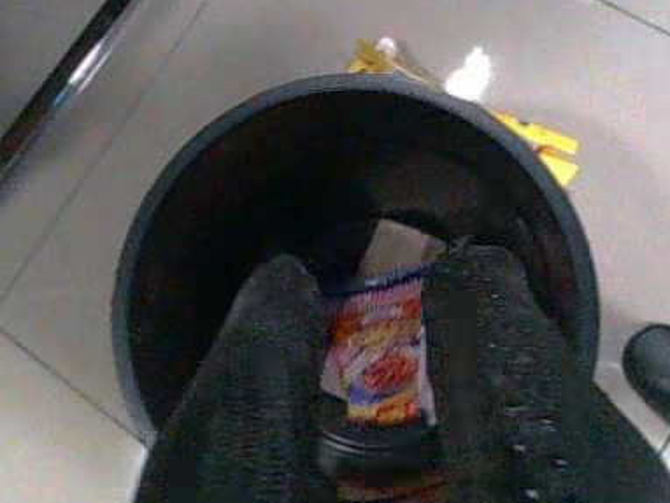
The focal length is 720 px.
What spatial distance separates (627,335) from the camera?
1.891ft

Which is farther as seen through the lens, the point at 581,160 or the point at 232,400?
the point at 581,160

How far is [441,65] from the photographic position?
0.630m

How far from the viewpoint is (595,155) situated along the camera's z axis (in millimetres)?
601

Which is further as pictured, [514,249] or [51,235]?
[51,235]

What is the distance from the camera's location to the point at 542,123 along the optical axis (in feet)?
2.003

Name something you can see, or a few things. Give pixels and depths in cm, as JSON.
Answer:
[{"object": "pale scrap", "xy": [406, 246], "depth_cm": 58.8}, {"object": "snack packet", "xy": [384, 349], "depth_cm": 56.4}]

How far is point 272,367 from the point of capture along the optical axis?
7.1 centimetres

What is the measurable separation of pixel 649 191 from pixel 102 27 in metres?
0.515

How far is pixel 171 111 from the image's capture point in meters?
0.658

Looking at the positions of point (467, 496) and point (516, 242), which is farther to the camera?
point (516, 242)

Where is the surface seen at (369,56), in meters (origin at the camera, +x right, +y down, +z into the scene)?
(0.030, -0.171, 0.622)

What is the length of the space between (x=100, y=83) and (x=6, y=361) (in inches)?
10.83

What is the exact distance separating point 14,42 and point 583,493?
0.750m

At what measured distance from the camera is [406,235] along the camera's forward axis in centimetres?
58.9

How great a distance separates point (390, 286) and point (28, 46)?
43.1cm

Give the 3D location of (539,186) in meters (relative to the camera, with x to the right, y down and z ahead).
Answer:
(0.101, -0.032, 0.356)

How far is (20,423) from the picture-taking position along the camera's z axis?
2.081 ft
